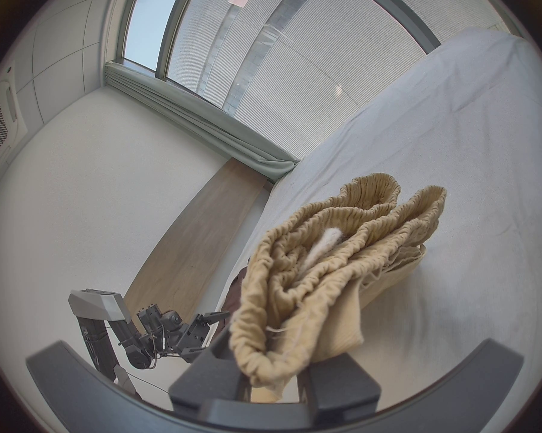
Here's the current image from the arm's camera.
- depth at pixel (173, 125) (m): 1.2
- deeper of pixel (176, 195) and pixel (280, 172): pixel (280, 172)
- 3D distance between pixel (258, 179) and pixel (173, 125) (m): 1.0
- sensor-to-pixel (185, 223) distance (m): 1.0
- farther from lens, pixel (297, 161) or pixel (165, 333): pixel (297, 161)
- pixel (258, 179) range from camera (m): 1.4
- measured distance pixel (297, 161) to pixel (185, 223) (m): 1.0
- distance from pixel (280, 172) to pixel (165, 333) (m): 1.2
